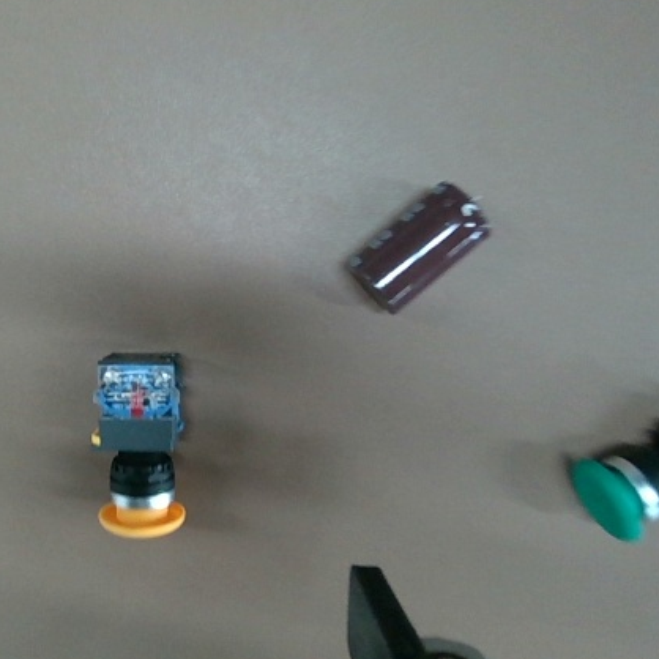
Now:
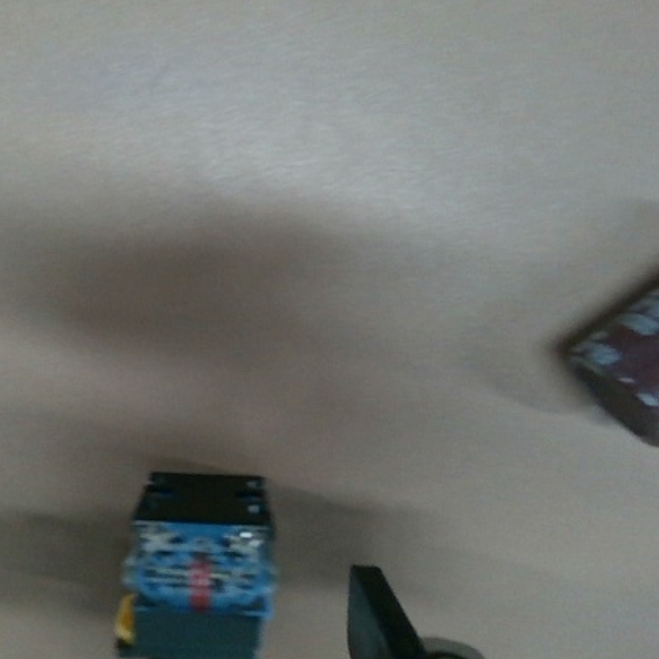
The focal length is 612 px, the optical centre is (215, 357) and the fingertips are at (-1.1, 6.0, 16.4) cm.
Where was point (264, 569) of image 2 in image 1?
[172, 392]
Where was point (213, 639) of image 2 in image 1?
[146, 435]
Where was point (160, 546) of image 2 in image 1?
[113, 379]
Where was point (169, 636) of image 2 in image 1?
[120, 434]
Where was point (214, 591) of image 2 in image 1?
[145, 405]
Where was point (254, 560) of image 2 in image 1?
[167, 386]
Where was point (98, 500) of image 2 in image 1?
[81, 371]
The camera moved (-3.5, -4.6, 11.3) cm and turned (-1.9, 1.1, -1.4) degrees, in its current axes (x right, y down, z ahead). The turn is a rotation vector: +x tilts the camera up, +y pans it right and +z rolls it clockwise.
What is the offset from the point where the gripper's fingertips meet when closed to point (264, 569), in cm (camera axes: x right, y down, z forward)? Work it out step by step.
Match in image 1: (172, 392)
Lens distortion: small
Corrected for the turn = (172, 392) rotated by (1.9, -1.1, 1.4) degrees = (160, 371)
Disparity in y = 371 − 569 = -198 px
Pixels from centre = 371 − 357 = 14 px
Depth = (focal length × move down − pixels from centre × move ahead) / disparity = (612 × (-4.6) − 14 × 11.3) / (-198) = (-2815.2 − 158.2) / (-198) = -2973.4 / (-198) = 15.0 cm
Right of the camera = (x − centre x) × depth / focal length = (264 − 215) × 15.0 / 612 = 1.2 cm
Down from the camera = (y − centre y) × depth / focal length = (569 − 357) × 15.0 / 612 = 5.2 cm
From the fingertips = (right, down, depth) − fingertips = (1.2, 5.2, 15.0) − (-1.1, 6.0, 16.4) = (2.3, -0.8, -1.4) cm
Between the fingers? maybe
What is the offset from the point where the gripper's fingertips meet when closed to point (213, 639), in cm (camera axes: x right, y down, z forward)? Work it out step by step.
Match in image 1: (146, 435)
Lens distortion: small
Corrected for the turn = (146, 435) rotated by (1.9, -1.1, 1.4) degrees = (133, 413)
Disparity in y = 413 − 639 = -226 px
Pixels from centre = 413 − 357 = 56 px
Depth = (focal length × move down − pixels from centre × move ahead) / disparity = (612 × (-4.6) − 56 × 11.3) / (-226) = (-2815.2 − 632.8) / (-226) = -3448 / (-226) = 15.3 cm
Right of the camera = (x − centre x) × depth / focal length = (213 − 215) × 15.3 / 612 = -0.1 cm
Down from the camera = (y − centre y) × depth / focal length = (639 − 357) × 15.3 / 612 = 7.1 cm
From the fingertips = (right, down, depth) − fingertips = (-0.1, 7.1, 15.3) − (-1.1, 6.0, 16.4) = (1.0, 1.1, -1.1) cm
Between the fingers? maybe
